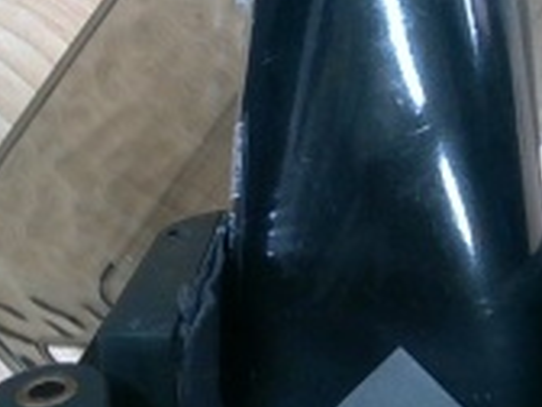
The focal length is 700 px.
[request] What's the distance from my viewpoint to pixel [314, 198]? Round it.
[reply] 3 in
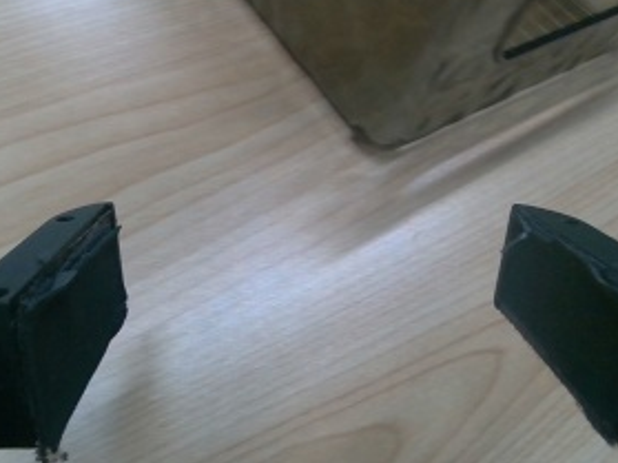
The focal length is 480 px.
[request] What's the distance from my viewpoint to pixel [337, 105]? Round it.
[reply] 7 in
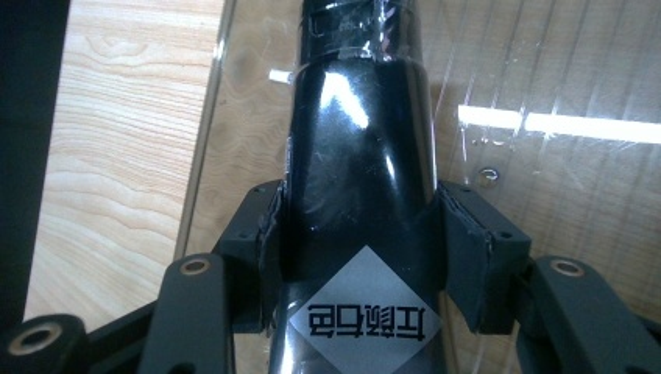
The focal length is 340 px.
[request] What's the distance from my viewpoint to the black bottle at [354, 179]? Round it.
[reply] 3 in
